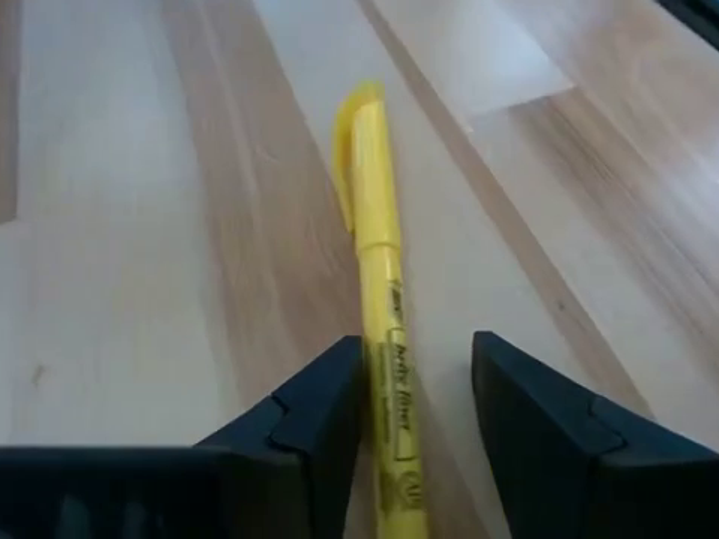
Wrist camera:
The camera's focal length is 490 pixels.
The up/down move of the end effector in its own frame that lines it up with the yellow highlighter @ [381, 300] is 1.7cm up.
